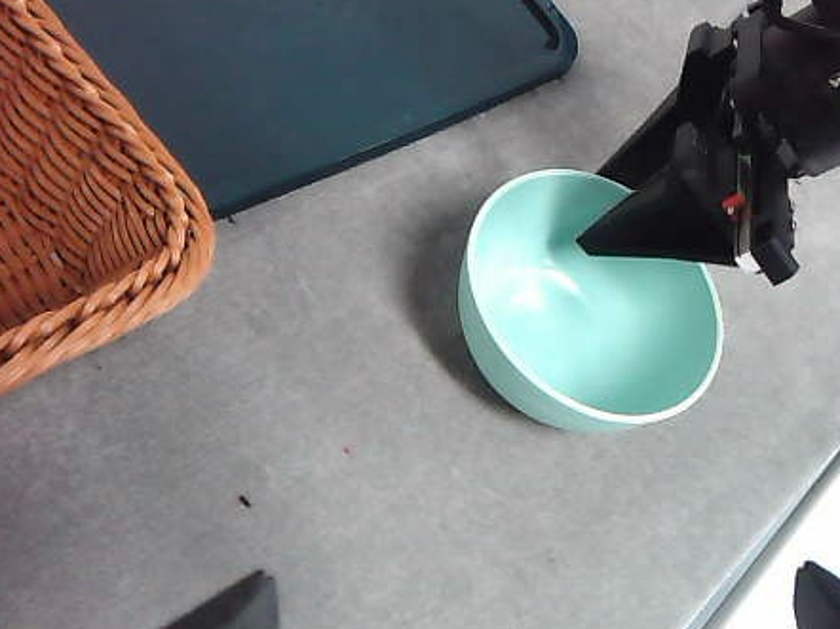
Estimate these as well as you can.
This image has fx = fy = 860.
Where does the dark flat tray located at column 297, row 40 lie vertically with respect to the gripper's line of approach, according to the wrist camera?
The vertical component of the dark flat tray's offset from the gripper axis, in the wrist image, is 0.079 m up.
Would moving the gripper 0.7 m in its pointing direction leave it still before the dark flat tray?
No
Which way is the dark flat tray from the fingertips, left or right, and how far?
Measured left/right from the fingertips, the dark flat tray sits 0.116 m left.
